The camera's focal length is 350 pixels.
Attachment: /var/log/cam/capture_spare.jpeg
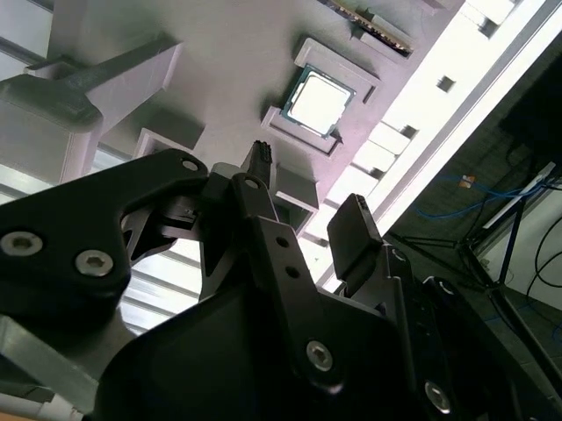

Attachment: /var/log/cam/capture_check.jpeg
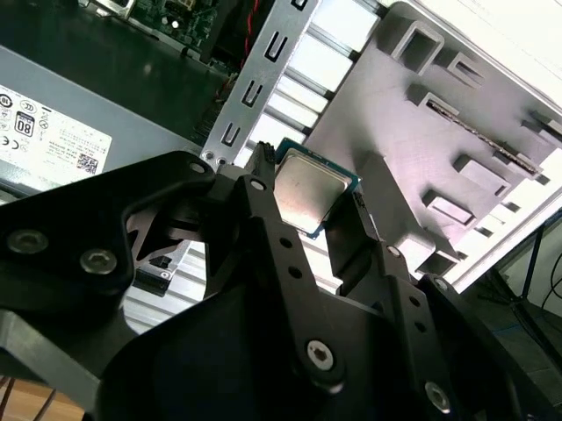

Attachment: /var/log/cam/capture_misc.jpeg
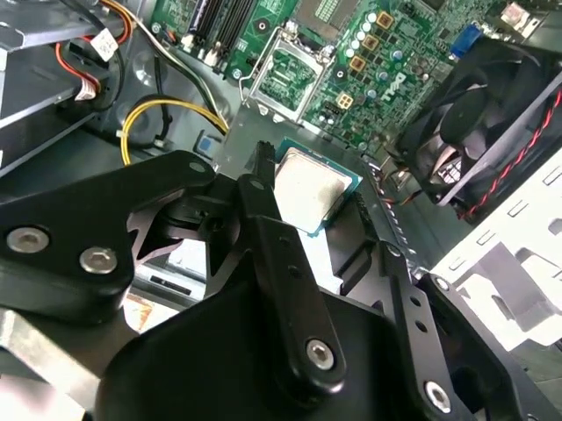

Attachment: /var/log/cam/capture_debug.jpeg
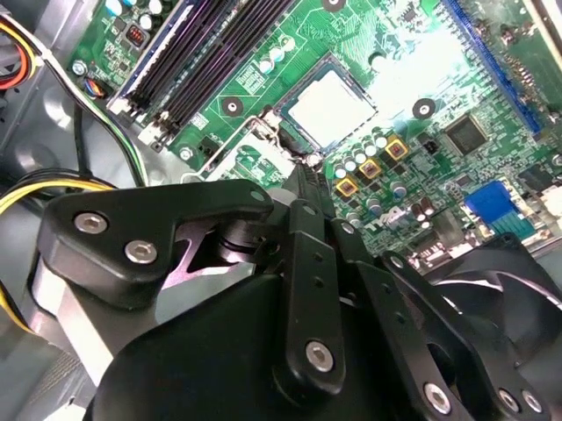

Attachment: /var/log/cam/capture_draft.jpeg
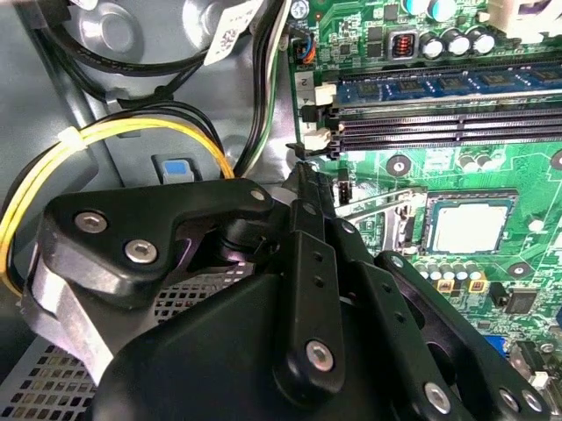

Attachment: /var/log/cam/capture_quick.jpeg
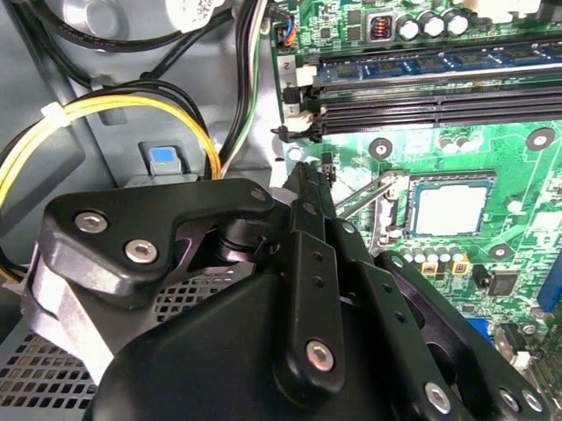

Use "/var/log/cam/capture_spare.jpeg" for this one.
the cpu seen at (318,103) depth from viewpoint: 22.7 cm
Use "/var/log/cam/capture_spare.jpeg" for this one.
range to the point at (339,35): 21.7 cm
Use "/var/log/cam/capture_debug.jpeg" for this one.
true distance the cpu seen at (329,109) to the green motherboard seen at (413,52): 4.9 cm
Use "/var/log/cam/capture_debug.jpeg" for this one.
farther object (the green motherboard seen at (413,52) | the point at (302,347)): the green motherboard seen at (413,52)
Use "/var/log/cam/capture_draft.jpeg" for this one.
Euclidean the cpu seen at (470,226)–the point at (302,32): 12.9 cm
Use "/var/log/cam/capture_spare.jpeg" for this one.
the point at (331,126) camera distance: 23.7 cm
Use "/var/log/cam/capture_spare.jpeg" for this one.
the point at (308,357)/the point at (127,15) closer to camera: the point at (308,357)
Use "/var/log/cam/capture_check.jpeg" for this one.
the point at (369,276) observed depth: 11.3 cm
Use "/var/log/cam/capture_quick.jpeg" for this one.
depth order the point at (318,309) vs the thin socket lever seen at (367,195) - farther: the thin socket lever seen at (367,195)
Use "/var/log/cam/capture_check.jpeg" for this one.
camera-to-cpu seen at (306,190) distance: 14.5 cm
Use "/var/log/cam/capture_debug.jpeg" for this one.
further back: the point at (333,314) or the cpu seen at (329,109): the cpu seen at (329,109)
